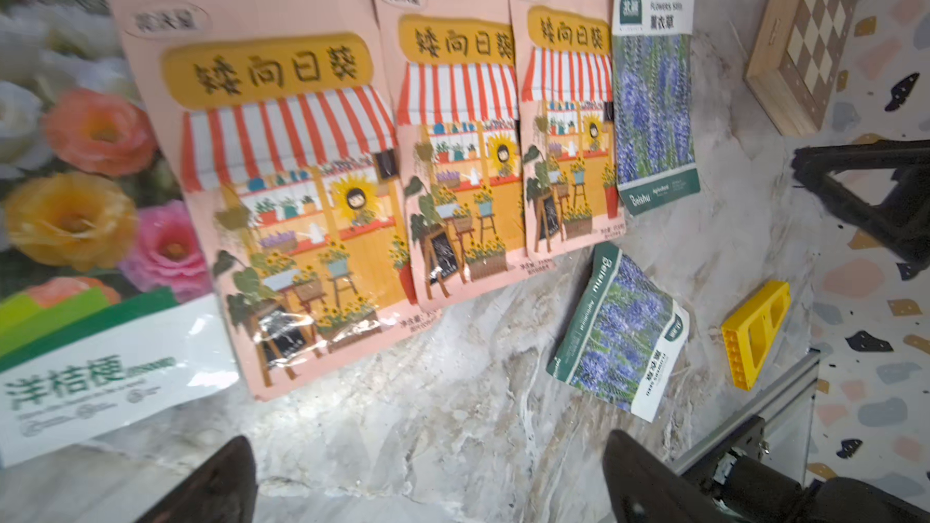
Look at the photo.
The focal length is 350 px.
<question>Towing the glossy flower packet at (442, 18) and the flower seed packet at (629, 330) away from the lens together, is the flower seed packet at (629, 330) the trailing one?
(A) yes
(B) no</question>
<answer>B</answer>
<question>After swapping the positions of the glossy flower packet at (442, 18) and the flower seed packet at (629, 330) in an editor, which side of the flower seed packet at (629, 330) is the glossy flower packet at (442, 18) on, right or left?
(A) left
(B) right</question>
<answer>B</answer>
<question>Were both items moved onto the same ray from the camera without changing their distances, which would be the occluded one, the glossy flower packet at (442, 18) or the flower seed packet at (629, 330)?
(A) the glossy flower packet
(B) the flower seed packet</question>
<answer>B</answer>
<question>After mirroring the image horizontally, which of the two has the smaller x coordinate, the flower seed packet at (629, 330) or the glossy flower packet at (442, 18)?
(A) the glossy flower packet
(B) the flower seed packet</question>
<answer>B</answer>
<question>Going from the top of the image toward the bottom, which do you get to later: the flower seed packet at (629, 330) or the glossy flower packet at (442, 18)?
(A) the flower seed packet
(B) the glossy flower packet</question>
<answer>A</answer>
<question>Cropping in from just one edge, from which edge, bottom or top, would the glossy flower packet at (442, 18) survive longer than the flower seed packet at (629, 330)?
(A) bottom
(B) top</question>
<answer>A</answer>
